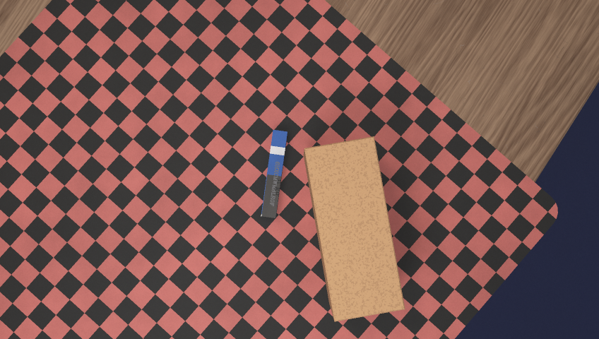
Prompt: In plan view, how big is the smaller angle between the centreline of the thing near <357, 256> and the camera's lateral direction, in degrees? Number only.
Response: 80

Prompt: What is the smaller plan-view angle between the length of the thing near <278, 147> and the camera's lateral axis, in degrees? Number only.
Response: 82

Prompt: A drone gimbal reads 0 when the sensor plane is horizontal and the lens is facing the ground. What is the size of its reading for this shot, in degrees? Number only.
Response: 3

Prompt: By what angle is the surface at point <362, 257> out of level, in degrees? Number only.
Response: 0

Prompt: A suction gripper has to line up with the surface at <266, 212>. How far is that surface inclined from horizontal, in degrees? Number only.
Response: 0

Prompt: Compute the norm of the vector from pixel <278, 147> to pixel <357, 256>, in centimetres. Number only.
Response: 11.5

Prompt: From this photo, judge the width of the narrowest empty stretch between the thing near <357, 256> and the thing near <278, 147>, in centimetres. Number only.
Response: 1.5

